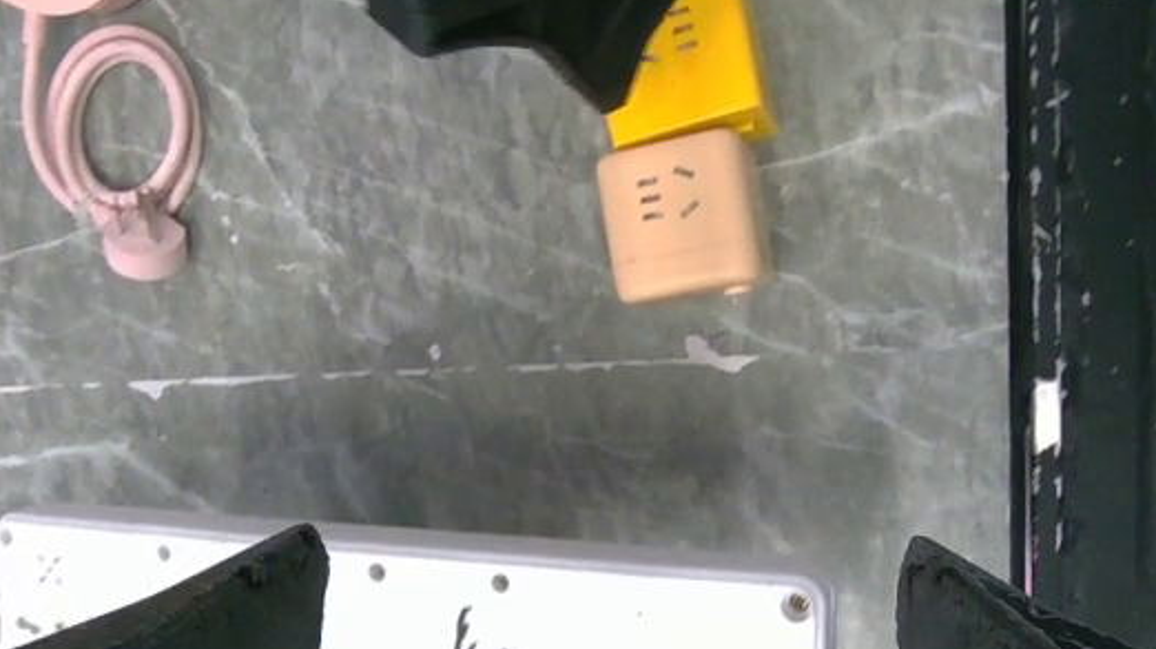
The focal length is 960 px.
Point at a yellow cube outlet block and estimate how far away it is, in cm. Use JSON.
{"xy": [696, 91], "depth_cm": 35.1}
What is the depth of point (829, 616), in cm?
25.6
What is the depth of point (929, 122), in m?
0.387
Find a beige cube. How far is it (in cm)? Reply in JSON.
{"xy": [683, 211], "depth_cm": 35.7}
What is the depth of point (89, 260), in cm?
49.5
